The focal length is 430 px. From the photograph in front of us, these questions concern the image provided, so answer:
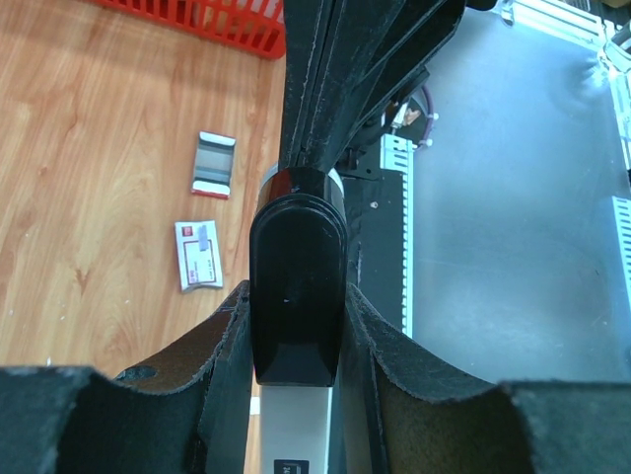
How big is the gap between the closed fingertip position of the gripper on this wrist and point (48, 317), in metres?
0.311

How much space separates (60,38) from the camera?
0.438m

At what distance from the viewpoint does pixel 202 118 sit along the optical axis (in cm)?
46.5

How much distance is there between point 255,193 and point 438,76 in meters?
0.328

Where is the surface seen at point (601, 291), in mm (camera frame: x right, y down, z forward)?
(386, 74, 582)

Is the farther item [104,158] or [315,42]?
[104,158]

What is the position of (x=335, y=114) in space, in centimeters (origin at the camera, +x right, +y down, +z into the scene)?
(0.6, -3.5, 12.0)

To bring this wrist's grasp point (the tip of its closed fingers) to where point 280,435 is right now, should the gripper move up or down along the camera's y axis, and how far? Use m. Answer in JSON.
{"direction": "down", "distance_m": 0.051}

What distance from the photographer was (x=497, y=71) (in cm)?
65.0

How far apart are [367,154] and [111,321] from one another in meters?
0.330

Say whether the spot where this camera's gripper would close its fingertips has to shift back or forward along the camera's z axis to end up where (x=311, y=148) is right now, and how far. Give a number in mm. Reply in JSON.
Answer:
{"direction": "back", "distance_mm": 22}

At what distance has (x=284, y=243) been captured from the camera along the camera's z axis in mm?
111

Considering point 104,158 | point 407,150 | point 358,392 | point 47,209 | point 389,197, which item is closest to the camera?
point 358,392

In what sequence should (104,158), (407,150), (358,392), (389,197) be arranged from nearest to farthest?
(358,392) → (104,158) → (389,197) → (407,150)

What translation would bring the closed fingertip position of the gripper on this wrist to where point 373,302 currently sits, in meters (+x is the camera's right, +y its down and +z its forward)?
(0.068, 0.051, 0.309)

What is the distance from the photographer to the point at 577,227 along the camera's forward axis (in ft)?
1.981

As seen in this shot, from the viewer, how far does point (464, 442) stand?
0.046 m

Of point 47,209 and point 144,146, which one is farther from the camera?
point 144,146

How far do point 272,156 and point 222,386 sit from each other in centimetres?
41.9

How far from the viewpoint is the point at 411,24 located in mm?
127

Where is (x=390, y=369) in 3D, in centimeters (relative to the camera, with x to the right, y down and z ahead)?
(1.4, 2.4, 7.9)

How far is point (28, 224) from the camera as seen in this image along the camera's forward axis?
0.374 metres

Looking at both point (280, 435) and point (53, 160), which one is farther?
point (53, 160)

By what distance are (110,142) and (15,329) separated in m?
0.195

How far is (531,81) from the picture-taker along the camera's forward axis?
0.669 metres

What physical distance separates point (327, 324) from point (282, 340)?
0.014 meters

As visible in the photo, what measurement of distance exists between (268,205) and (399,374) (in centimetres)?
5.5
